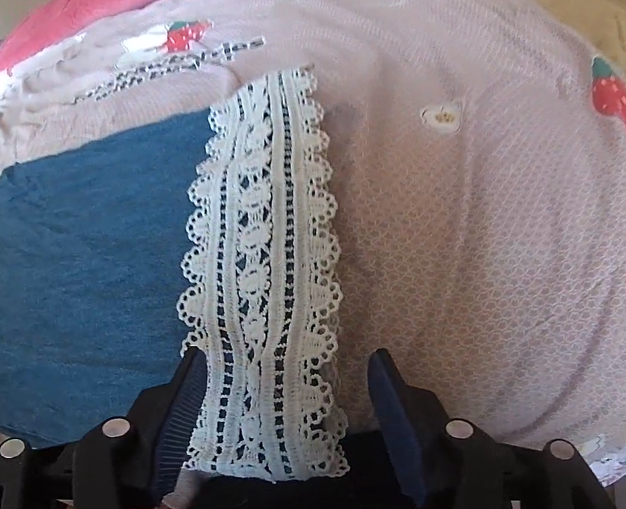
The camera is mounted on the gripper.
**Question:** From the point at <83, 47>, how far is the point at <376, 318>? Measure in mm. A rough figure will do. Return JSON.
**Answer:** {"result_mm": 756}

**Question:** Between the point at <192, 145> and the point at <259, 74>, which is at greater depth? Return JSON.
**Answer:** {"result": "point at <259, 74>"}

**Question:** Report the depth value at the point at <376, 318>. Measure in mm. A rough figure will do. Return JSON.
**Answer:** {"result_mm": 149}

